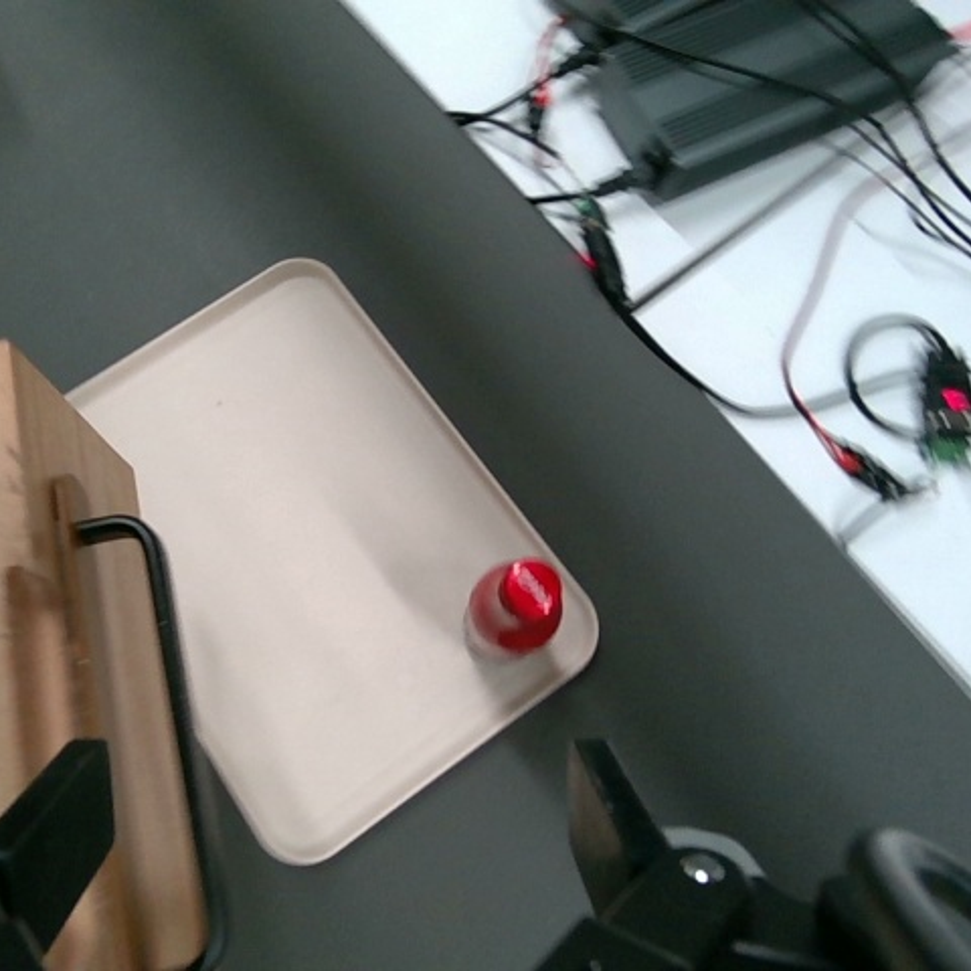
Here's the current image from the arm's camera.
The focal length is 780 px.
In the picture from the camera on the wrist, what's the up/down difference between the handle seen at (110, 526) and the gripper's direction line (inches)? Up by 0.8 inches.
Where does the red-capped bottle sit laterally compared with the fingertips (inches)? Right by 2.8 inches.
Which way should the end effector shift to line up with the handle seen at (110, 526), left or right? Left.
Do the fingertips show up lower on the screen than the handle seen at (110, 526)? Yes.
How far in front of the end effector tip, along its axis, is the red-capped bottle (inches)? 8.4 inches.
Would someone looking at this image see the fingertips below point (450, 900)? No.
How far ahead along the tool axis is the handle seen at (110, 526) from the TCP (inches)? 5.6 inches.
